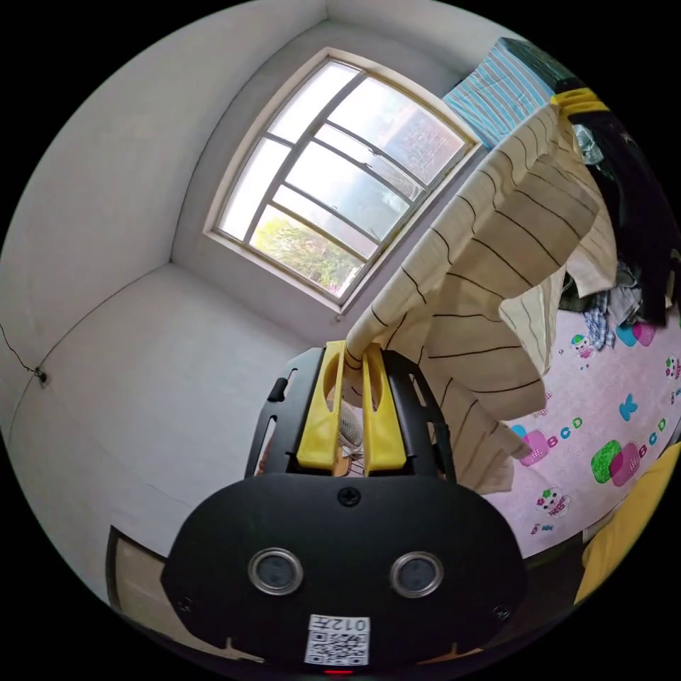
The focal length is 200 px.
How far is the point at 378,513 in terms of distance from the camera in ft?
0.139

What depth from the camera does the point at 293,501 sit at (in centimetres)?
4.5

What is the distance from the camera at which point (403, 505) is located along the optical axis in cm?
4.4

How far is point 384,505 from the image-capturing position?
0.044 meters
